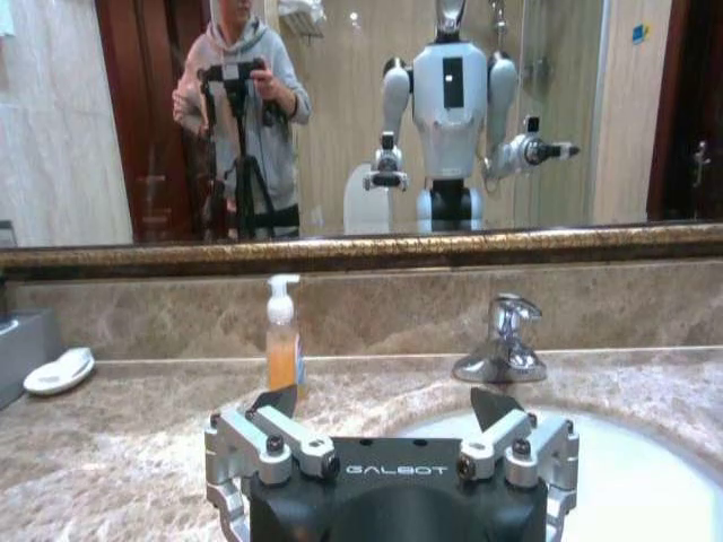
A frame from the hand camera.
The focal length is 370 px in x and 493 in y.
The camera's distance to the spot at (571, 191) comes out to 233cm.
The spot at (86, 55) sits 110cm from the camera.
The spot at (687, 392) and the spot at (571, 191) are 204cm apart.
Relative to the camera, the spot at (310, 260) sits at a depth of 65cm.
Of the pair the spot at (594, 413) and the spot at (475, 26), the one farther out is the spot at (475, 26).
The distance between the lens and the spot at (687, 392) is 54cm.
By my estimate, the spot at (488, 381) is 59cm from the camera.
